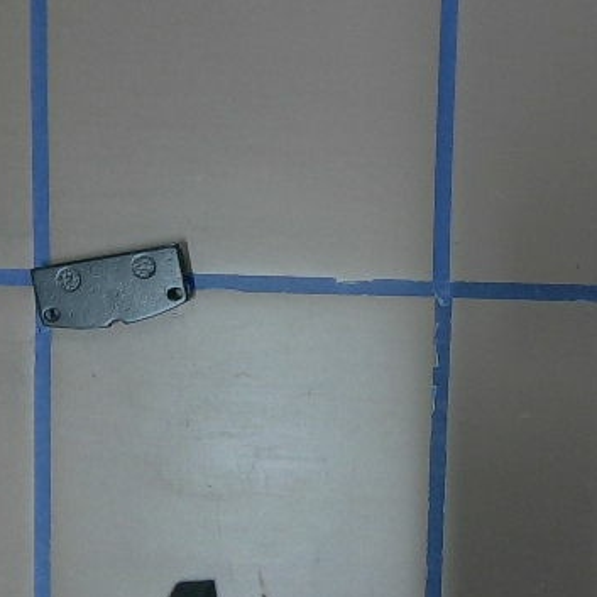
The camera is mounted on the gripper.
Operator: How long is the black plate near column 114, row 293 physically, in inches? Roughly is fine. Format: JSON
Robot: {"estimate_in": 4}
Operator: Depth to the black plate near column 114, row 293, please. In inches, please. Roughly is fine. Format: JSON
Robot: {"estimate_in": 18}
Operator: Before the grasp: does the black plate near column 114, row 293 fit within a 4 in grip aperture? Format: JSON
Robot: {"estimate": true}
